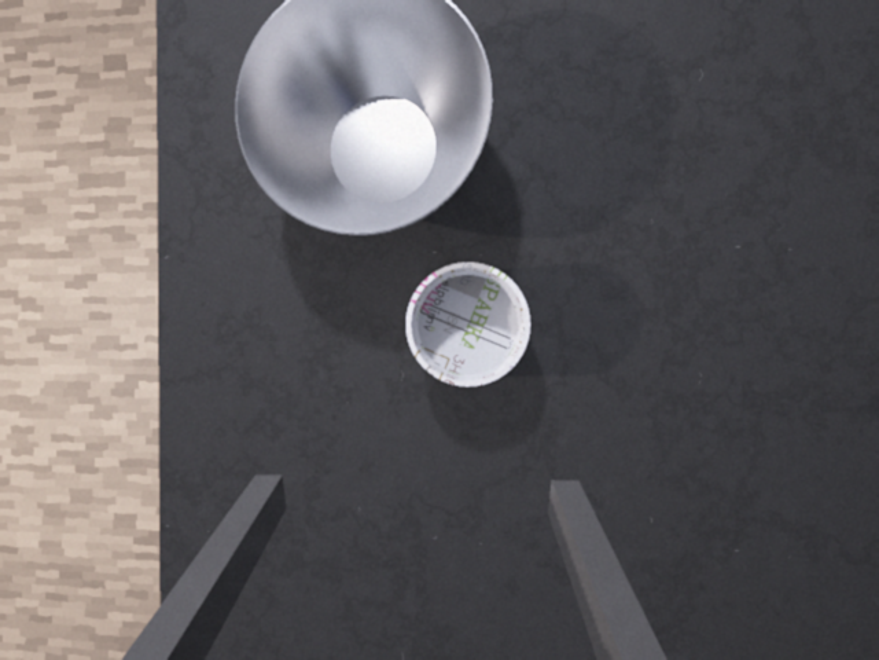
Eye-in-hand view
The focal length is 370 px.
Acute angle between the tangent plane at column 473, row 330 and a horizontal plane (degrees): 0 degrees
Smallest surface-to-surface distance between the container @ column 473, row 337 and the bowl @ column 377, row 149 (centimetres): 3cm
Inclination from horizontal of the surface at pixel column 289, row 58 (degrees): 61 degrees
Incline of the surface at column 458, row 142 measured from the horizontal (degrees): 51 degrees
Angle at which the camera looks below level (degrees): 85 degrees
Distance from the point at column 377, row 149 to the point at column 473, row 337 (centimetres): 17cm
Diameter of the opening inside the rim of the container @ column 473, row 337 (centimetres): 8cm
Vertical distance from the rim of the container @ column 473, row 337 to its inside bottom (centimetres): 3cm
